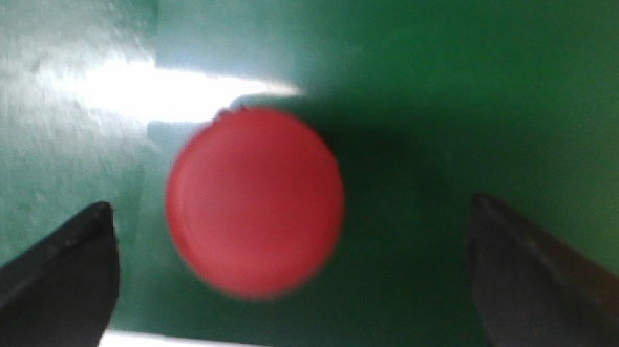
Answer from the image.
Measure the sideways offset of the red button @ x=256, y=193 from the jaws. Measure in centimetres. left: 1.1
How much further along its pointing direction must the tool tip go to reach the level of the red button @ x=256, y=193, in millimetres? 12
